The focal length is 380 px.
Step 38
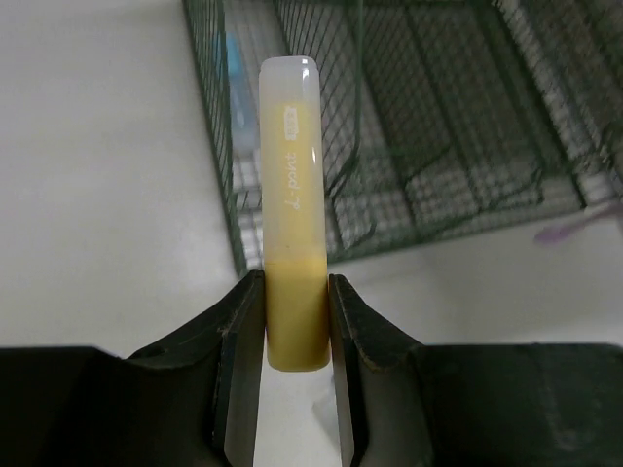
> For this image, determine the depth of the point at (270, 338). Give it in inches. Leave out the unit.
5.5
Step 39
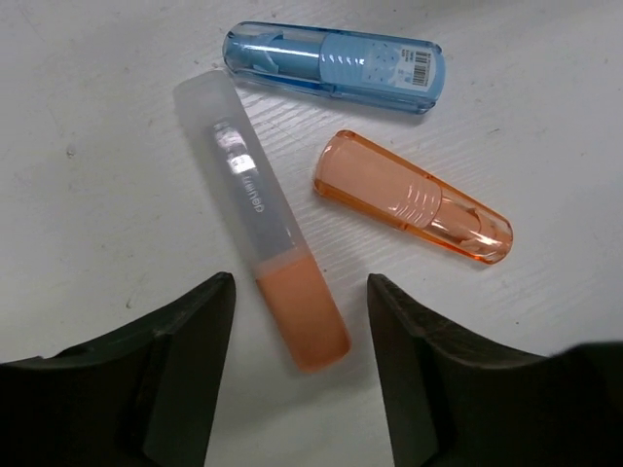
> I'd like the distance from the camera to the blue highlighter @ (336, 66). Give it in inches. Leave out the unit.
5.6
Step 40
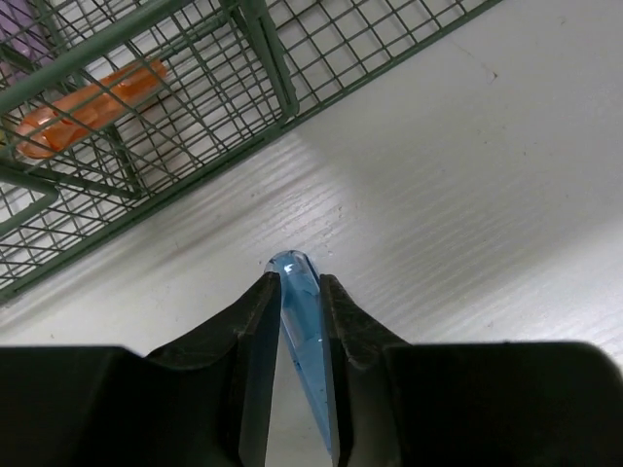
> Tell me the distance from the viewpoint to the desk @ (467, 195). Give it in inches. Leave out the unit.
6.3
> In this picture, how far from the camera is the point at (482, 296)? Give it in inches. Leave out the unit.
6.1
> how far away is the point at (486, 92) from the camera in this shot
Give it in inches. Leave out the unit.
6.5
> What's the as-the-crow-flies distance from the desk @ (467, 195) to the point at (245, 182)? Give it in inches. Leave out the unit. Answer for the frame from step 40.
3.8
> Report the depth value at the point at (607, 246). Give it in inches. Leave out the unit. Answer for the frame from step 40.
6.0
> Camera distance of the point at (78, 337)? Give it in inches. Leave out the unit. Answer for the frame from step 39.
5.8
